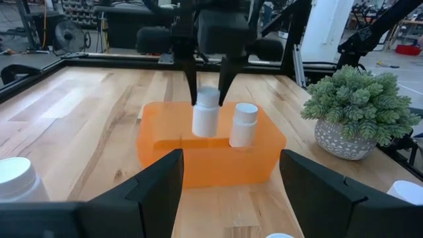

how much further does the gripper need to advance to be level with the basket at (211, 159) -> Only counting the approach direction, the basket at (211, 159) is forward of the fingertip plane by 13.2 cm.
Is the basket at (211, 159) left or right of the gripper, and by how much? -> The side-to-side move that centers the gripper on the basket at (211, 159) is 1.3 cm to the left.
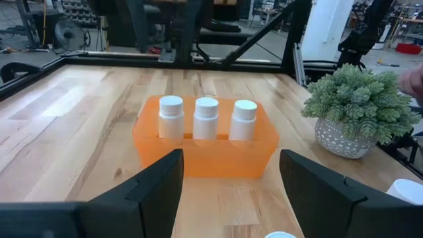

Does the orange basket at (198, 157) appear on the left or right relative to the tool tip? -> Measured against the claw, the orange basket at (198, 157) lies left.
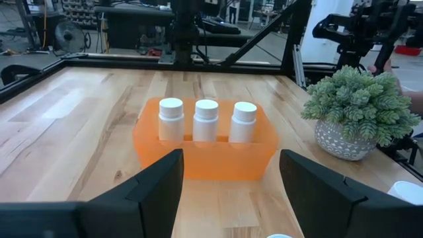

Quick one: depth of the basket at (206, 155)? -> Relative to the camera, the basket at (206, 155) sits at a depth of 26.6 cm.
